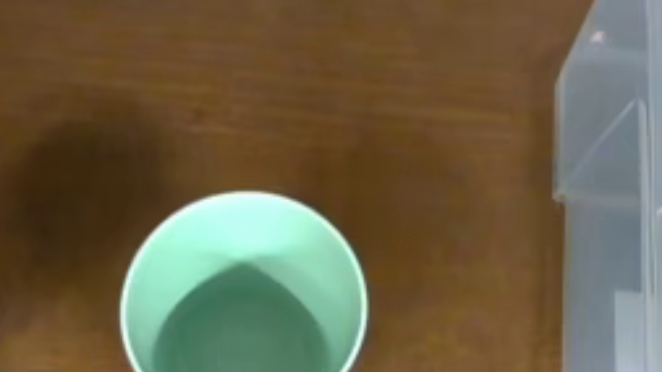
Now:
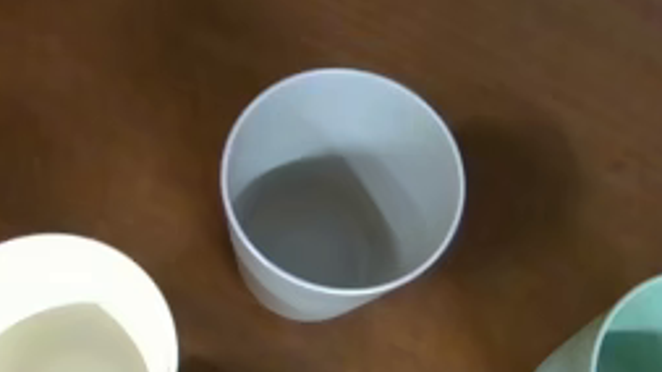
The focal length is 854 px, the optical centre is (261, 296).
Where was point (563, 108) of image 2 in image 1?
[131, 83]
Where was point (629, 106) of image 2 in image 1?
[193, 55]
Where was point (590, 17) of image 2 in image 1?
out of view
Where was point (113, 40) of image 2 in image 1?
out of view
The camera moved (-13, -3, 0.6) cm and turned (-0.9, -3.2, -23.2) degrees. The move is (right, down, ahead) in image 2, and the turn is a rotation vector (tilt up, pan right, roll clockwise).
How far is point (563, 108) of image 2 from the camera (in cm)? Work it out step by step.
In image 1: (131, 83)
Lens distortion: small
Without the rotation = (131, 83) rotated by (0.9, 3.2, 23.2) degrees = (275, 45)
Disparity in x = 275 − 563 = -288 px
Pixels from centre = 275 − 261 = 14 px
Depth = (focal length × move right − pixels from centre × move ahead) ÷ disparity = (854 × (-13) − 14 × 0.6) ÷ (-288) = (-11102 − 8.4) ÷ (-288) = -11110.4 ÷ (-288) = 38.6 cm
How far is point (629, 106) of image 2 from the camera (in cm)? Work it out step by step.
In image 1: (193, 55)
Lens distortion: small
Without the rotation = (193, 55) rotated by (0.9, 3.2, 23.2) degrees = (343, 43)
Disparity in x = 343 − 629 = -286 px
Pixels from centre = 343 − 261 = 82 px
Depth = (focal length × move right − pixels from centre × move ahead) ÷ disparity = (854 × (-13) − 82 × 0.6) ÷ (-286) = (-11102 − 49.2) ÷ (-286) = -11151.2 ÷ (-286) = 39.0 cm
